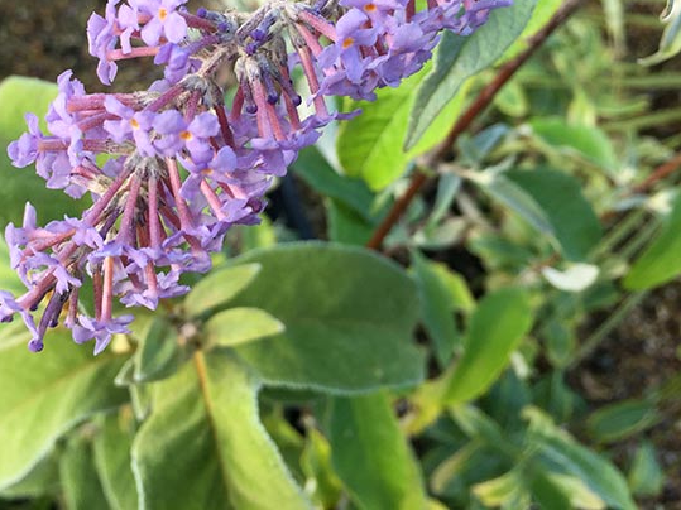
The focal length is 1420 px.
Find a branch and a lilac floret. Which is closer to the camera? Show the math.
Branch: at (495, 86), depth ≈ 36.4 cm
Lilac floret: at (100, 330), depth ≈ 26.9 cm
Depths: 26.9 < 36.4
Closer: lilac floret
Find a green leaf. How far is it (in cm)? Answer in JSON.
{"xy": [485, 37], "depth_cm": 27.3}
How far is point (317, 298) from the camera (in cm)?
37.2
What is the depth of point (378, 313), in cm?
37.8
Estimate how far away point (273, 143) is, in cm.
24.9
